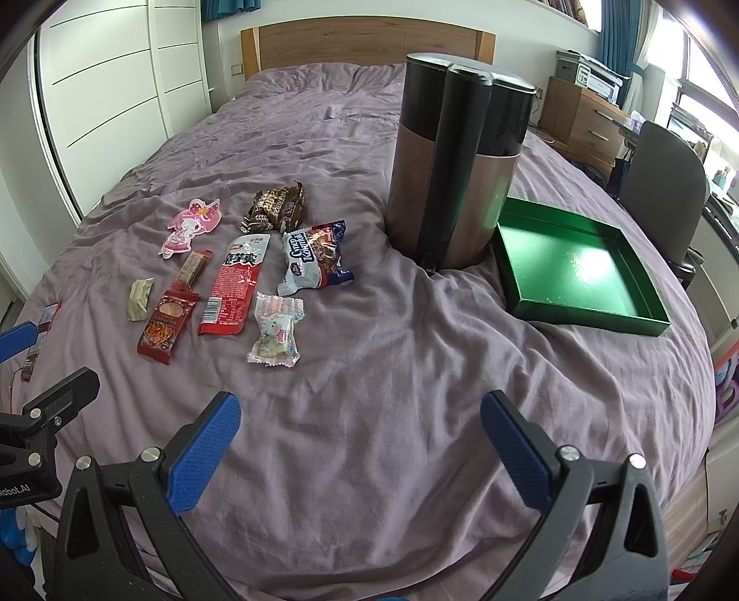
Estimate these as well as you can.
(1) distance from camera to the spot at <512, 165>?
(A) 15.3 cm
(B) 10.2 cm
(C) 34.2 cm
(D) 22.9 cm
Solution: (D) 22.9 cm
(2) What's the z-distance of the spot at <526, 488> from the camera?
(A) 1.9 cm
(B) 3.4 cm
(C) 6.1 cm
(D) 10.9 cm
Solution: (C) 6.1 cm
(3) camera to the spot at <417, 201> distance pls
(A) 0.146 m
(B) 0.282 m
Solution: (B) 0.282 m
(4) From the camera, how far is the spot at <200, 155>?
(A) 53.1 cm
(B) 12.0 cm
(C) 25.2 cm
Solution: (A) 53.1 cm
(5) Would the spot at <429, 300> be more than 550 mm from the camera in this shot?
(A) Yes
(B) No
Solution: (B) No
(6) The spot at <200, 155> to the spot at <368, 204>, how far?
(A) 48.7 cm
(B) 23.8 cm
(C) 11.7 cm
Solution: (A) 48.7 cm
